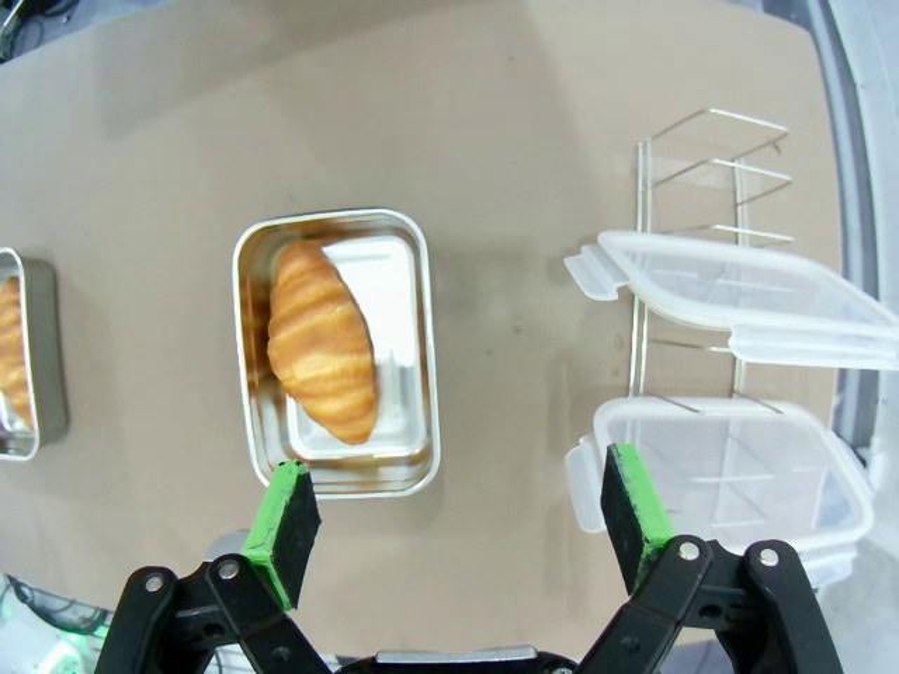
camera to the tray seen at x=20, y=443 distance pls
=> approx. 37.4 centimeters
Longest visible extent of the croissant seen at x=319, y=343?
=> approx. 13.3 centimeters
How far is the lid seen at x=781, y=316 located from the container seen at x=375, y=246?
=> approx. 26.9 centimeters
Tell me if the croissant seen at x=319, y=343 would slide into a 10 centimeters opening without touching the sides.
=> yes
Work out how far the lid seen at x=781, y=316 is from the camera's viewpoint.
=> approx. 20.1 centimeters
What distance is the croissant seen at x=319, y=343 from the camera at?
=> approx. 32.4 centimeters
